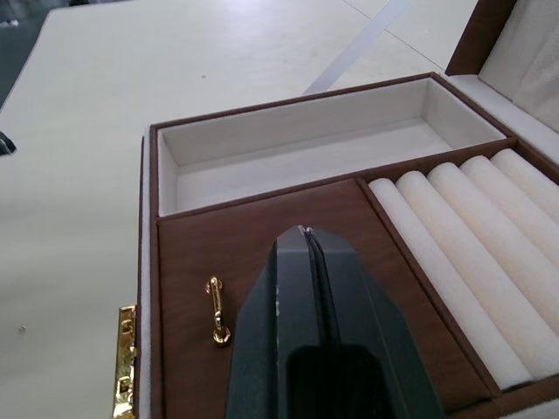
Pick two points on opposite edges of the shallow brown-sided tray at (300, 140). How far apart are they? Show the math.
Physical span ≈ 15.2 cm
Edge pixels: (158, 173), (463, 104)
Span in the image = √((463 − 158)² + (173 − 104)²) = 313 px
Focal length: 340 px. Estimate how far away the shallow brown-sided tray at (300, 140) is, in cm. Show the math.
Depth = focal length × physical span / span in the image = 340 × 15.2 / 313 = 16.5 cm
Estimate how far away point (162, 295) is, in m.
0.108
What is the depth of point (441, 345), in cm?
9.3
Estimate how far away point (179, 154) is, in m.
0.177
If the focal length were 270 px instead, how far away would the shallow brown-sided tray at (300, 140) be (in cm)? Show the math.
Depth = focal length × physical span / span in the image = 270 × 15.2 / 313 = 13.1 cm
